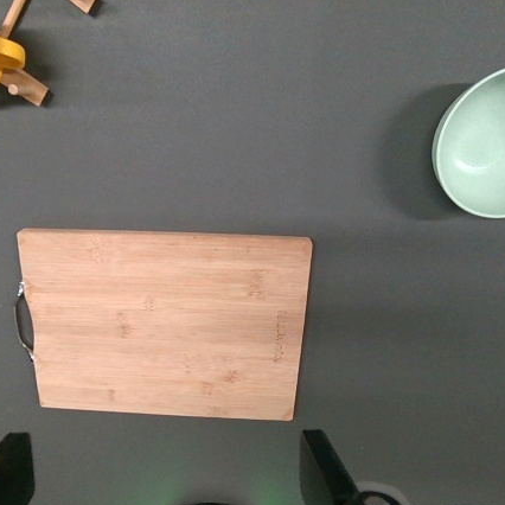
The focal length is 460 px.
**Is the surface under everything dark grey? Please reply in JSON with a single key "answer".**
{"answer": "yes"}

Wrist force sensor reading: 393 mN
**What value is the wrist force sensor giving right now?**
393 mN

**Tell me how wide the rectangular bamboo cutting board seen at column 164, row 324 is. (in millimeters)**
327 mm.

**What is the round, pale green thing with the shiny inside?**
A bowl

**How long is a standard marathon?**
A standard marathon is about 42.2 kilometres long.

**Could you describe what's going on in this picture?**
A flat wooden board with a metal handle lies on a dark grey surface, with a pale green bowl partly in view at the right. Part of a wooden and yellow object shows in the top left corner. Black gripper parts are visible along the bottom edge.

